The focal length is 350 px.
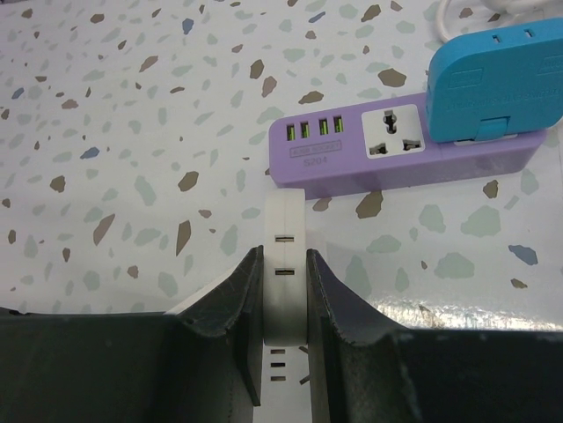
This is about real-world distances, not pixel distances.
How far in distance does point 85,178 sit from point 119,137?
1.81 inches

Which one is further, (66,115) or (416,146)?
(66,115)

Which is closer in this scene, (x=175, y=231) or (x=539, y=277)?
(x=539, y=277)

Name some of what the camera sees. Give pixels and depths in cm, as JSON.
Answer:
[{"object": "charger", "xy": [285, 233], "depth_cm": 13.6}, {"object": "blue adapter", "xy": [493, 79], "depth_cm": 15.7}, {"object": "purple power strip", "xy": [352, 167], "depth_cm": 20.7}]

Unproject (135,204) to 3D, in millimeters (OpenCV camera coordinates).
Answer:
(-121, -10, 274)

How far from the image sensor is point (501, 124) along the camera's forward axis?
0.179 m

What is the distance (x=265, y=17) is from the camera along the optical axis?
0.312m

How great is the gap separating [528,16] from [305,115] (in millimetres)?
177

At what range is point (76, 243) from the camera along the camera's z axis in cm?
27.6

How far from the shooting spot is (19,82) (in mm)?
370

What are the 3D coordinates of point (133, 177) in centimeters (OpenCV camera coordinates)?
(-12.8, -3.2, 28.5)

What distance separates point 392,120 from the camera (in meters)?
0.216

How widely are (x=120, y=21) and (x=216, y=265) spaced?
0.983 feet

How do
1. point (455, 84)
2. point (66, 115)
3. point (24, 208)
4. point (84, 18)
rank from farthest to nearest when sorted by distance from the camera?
point (84, 18)
point (66, 115)
point (24, 208)
point (455, 84)

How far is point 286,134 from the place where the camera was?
0.226 meters

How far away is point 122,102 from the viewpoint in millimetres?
319

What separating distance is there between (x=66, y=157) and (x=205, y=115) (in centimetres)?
13.9

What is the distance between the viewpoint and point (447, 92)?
16.4 centimetres
